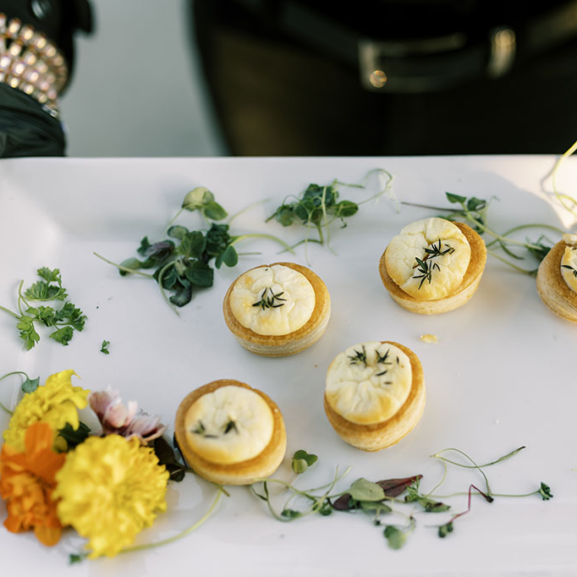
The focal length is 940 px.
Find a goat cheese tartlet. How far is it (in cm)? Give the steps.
Location: (231, 432)
Opposite edges: (180, 404), (282, 460)
Apparent size = √((282 - 180)² + (460 - 404)²) = 116 px
Real size ≈ 4.5 cm
Distance from the camera = focal length × real size / apparent size = 940 × 4.5 / 116 = 36.5 cm
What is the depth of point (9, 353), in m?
0.390
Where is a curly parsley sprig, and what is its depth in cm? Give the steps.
Location: (47, 312)
Opposite edges: (24, 280), (68, 342)
Apparent size = √((68 - 24)² + (342 - 280)²) = 76 px
Real size ≈ 3.3 cm
Distance from the camera = focal length × real size / apparent size = 940 × 3.3 / 76 = 40.8 cm
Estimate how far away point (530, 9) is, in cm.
53.8
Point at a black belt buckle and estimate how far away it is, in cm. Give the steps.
Location: (432, 62)
Opposite edges: (360, 69), (512, 52)
Apparent size = √((512 - 360)² + (69 - 52)²) = 153 px
Real size ≈ 8.8 cm
Distance from the camera = focal length × real size / apparent size = 940 × 8.8 / 153 = 54.1 cm
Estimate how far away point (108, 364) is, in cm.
39.6
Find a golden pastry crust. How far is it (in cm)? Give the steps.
Location: (233, 469)
Opposite edges: (176, 417), (279, 466)
Apparent size = √((279 - 176)² + (466 - 417)²) = 114 px
Real size ≈ 4.4 cm
Distance from the camera = focal length × real size / apparent size = 940 × 4.4 / 114 = 36.3 cm
